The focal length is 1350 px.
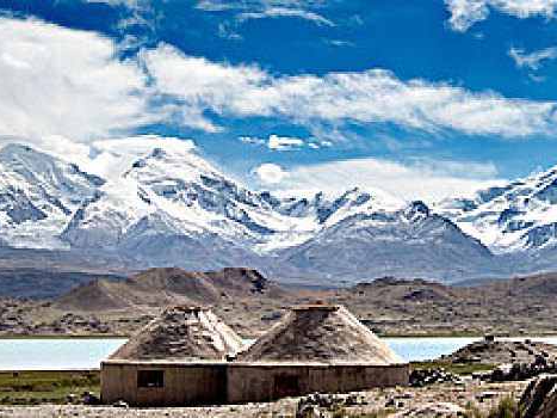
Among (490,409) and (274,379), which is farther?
(274,379)

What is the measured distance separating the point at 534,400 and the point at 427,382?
17964 mm

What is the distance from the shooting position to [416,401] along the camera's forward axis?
1264 inches

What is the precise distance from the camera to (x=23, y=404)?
2057 inches

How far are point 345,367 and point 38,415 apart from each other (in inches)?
367

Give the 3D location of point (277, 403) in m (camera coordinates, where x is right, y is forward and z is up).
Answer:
(-0.03, 36.30, -5.22)

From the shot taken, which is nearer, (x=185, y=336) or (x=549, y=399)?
(x=549, y=399)

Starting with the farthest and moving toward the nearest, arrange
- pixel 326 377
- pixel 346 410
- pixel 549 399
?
pixel 326 377
pixel 346 410
pixel 549 399

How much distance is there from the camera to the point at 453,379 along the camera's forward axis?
44.8 meters

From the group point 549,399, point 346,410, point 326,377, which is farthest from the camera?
point 326,377

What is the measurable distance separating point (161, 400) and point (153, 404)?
293 mm

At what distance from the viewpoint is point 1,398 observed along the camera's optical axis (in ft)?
188

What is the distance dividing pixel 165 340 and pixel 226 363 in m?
2.44

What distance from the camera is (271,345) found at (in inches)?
1647

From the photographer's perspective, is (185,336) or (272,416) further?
(185,336)

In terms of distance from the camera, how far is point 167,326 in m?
44.3

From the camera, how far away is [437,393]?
3408 centimetres

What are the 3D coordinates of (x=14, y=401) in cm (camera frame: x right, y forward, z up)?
(-1052, 5421, -770)

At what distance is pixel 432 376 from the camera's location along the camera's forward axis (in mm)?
46913

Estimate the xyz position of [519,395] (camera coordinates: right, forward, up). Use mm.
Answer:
(5660, 31505, -4388)

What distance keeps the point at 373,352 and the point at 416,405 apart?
34.8 feet

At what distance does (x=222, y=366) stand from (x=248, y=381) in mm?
1595

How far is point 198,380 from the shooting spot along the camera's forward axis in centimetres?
4251
